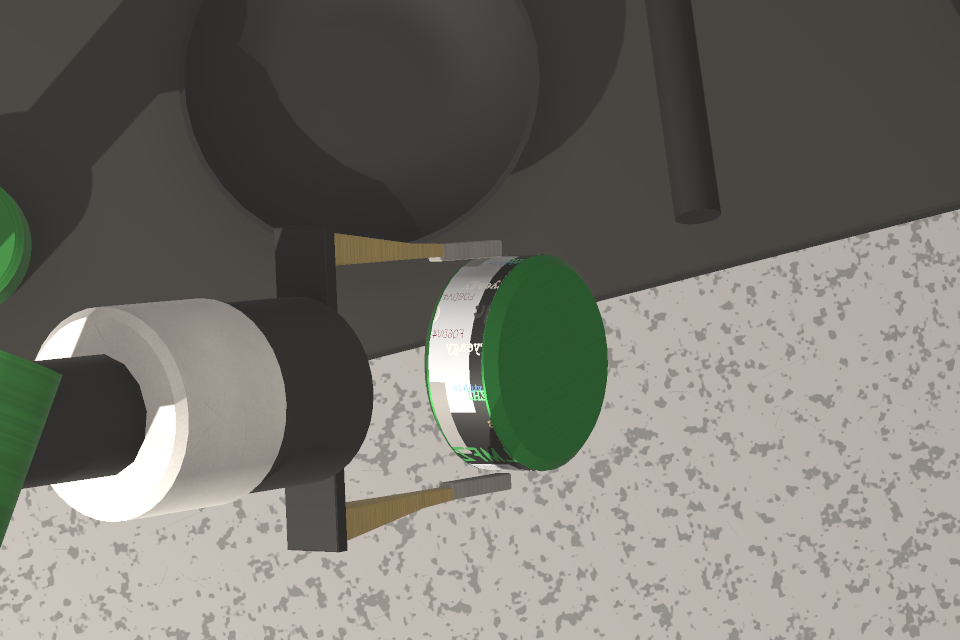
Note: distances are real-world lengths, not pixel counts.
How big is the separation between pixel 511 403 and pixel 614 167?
1.333ft

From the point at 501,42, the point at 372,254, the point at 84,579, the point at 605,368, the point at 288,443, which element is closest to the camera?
the point at 288,443

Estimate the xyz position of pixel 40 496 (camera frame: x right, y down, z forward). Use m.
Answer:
(-0.319, 0.128, 2.359)

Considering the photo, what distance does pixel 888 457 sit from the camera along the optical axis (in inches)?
93.04

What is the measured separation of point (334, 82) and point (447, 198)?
0.280 ft

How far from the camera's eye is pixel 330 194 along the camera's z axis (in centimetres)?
162.6

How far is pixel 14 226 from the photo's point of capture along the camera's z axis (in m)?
1.598

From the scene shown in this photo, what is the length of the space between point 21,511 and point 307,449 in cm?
126.3

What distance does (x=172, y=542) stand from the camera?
92.74 inches

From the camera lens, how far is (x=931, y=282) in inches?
93.59

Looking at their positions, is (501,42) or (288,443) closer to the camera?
(288,443)

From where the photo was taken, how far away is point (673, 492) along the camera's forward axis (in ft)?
7.744

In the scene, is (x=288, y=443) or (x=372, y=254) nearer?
(x=288, y=443)

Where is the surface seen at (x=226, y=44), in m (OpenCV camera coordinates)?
(-0.127, -0.138, 1.625)

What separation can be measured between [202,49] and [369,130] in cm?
9.3

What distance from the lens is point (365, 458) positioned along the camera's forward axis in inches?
93.01

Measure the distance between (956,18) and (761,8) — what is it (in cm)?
9.9

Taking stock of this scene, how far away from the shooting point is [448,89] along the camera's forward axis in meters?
1.636

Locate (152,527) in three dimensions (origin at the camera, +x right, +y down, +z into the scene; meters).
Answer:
(-0.238, 0.151, 2.357)

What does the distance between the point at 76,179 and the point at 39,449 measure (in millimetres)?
618

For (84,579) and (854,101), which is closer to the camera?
(854,101)

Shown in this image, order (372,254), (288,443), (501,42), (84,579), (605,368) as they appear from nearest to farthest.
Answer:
(288,443) → (372,254) → (605,368) → (501,42) → (84,579)

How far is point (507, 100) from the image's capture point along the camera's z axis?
1619 mm
